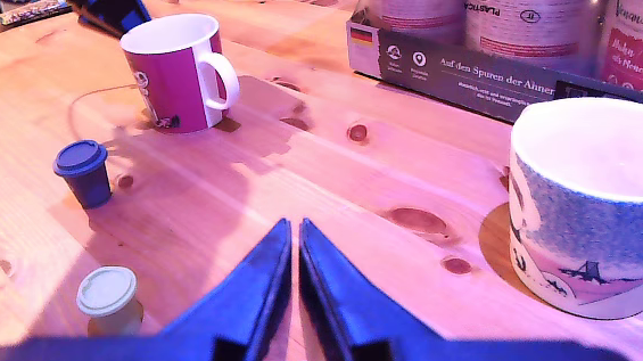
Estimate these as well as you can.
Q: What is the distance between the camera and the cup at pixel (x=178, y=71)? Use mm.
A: about 427mm
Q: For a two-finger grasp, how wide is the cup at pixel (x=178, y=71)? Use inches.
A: about 3.2in
